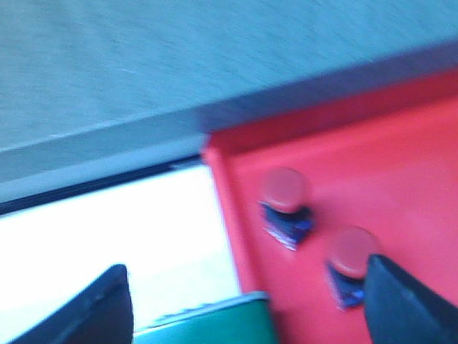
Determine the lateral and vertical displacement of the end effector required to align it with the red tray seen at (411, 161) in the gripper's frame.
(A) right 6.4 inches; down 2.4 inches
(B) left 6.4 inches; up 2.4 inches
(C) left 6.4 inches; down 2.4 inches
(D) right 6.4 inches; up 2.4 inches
A
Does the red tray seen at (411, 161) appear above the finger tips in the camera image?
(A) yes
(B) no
A
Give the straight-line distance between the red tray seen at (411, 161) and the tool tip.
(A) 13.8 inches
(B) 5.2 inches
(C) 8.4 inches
A
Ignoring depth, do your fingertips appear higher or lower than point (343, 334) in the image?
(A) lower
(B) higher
B
